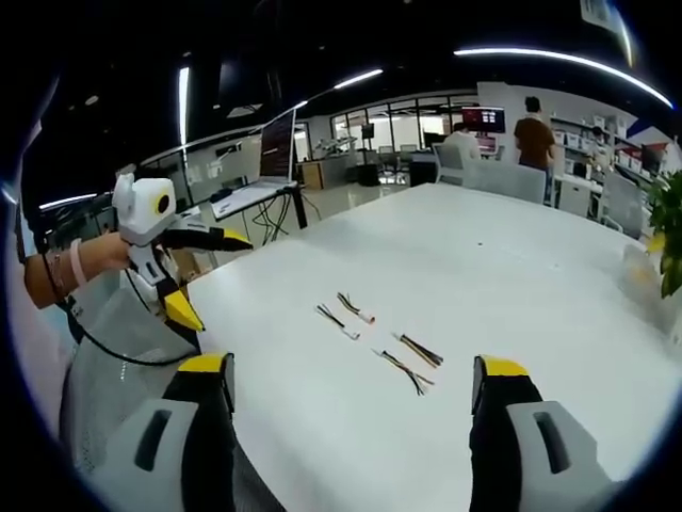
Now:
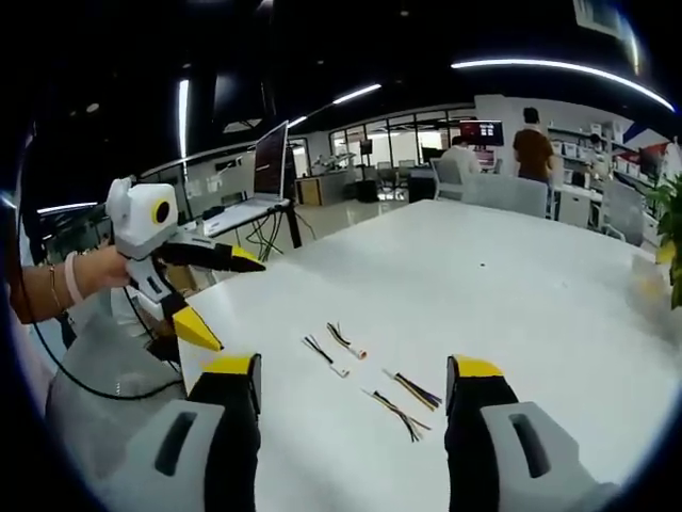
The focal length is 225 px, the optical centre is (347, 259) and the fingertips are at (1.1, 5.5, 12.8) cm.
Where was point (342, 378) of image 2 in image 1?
[353, 340]
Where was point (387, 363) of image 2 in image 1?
[394, 326]
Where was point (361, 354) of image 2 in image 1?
[370, 319]
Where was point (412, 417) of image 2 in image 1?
[418, 373]
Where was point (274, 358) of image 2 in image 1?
[288, 326]
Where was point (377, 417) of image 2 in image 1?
[385, 373]
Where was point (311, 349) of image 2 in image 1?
[324, 316]
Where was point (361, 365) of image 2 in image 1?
[370, 328]
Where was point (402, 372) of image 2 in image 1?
[407, 333]
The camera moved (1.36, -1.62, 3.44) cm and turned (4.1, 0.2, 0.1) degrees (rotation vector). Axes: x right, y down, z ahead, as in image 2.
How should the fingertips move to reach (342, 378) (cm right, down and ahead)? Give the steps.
In image 1: (353, 340)
Lens distortion: too large to triangulate
Depth ≈ 25.6 cm
Right of the camera ≈ -0.7 cm
Down from the camera ≈ 15.1 cm
Offset = (right, down, depth) - fingertips = (-0.7, 15.1, 25.6) - (1.1, 5.5, 12.8) = (-1.8, 9.6, 12.8) cm
Between the fingers? no
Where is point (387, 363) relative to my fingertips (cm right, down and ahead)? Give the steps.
In image 1: (394, 326)
Lens distortion: too large to triangulate
Depth ≈ 26.8 cm
Right of the camera ≈ 5.2 cm
Down from the camera ≈ 13.6 cm
Offset = (right, down, depth) - fingertips = (5.2, 13.6, 26.8) - (1.1, 5.5, 12.8) = (4.1, 8.1, 14.0) cm
Between the fingers? no
